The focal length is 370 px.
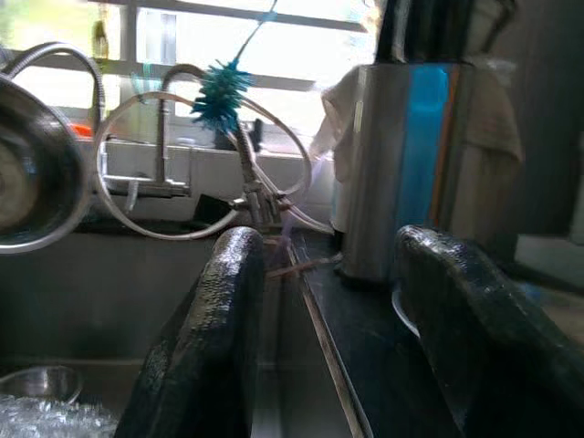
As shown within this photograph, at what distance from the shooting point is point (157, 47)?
60.8 centimetres

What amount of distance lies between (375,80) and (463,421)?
14.30 inches

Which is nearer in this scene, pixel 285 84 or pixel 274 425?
pixel 274 425

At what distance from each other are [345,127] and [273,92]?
19.6cm

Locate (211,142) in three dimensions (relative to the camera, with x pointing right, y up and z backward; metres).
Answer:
(-0.137, 0.125, -0.611)

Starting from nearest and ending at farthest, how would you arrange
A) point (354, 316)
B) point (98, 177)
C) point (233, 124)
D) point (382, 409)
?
1. point (382, 409)
2. point (354, 316)
3. point (233, 124)
4. point (98, 177)

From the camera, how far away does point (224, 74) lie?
43.5cm

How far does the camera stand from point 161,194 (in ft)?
1.89

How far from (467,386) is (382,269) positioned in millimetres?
338

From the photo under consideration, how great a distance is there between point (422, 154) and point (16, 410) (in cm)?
36.1

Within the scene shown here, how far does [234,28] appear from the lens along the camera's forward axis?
612 millimetres

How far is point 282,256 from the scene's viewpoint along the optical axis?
0.57 meters

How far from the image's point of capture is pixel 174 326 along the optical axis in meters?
0.06

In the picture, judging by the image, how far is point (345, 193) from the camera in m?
0.51

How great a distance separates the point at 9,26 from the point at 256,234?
2.394ft

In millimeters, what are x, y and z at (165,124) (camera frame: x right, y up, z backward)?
(-199, 145, -568)

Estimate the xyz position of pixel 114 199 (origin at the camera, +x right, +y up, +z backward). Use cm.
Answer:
(-27.8, 2.8, -56.7)

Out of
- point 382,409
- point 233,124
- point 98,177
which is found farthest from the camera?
point 98,177

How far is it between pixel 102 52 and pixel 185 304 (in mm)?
665

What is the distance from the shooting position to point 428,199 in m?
0.38

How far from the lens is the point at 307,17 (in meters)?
0.60

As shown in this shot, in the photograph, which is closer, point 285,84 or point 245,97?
point 245,97

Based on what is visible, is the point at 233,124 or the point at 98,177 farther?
the point at 98,177
